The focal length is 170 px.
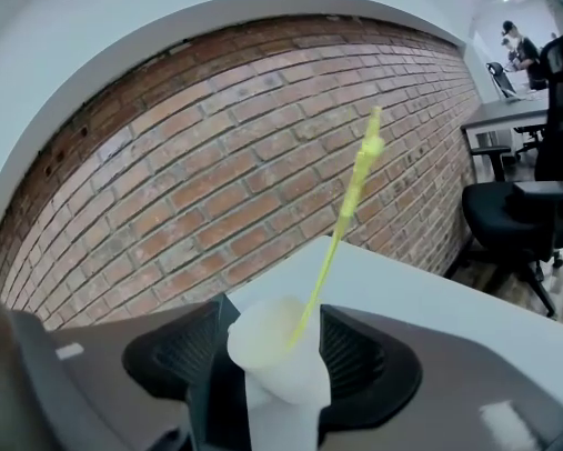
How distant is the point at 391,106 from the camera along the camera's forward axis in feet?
1.659

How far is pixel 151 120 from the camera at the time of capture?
314mm

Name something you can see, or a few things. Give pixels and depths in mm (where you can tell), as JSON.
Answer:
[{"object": "pale cup", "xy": [274, 357], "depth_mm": 114}, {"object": "yellow-green star stick", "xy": [345, 217]}]

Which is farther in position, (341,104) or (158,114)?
(341,104)

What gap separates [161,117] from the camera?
321mm

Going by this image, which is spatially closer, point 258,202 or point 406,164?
point 258,202

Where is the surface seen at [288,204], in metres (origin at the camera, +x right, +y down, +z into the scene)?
(0.018, -0.054, 0.440)

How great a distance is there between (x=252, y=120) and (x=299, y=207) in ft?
0.852

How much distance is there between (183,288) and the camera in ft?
1.279

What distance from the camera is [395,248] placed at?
577 millimetres

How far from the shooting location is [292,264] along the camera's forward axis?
0.417m

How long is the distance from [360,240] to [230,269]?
40.6cm

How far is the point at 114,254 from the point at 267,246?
16.68 inches

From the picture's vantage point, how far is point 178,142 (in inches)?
13.55

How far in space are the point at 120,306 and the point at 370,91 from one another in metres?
1.078

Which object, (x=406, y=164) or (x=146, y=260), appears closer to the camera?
(x=146, y=260)

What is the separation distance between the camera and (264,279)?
1.372 ft

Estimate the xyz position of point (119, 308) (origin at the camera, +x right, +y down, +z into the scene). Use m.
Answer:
(-0.475, 0.250, 0.339)
